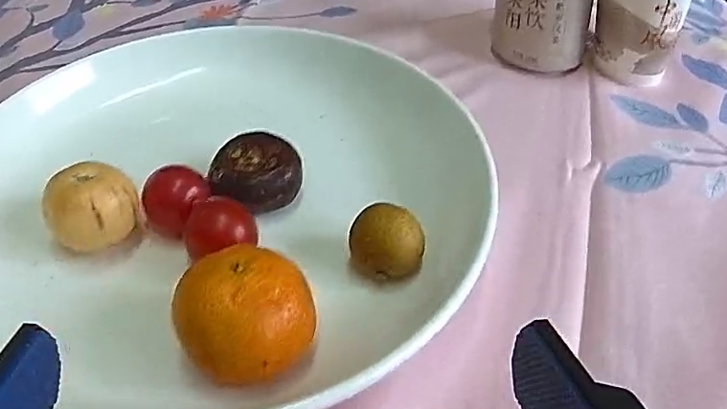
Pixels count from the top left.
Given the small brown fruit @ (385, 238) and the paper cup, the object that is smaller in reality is the small brown fruit.
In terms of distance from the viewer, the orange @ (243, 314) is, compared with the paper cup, closer.
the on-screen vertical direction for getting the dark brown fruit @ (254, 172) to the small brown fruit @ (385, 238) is down
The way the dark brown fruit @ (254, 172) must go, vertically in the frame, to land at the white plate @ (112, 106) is up.
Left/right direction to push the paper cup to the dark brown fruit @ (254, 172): left.
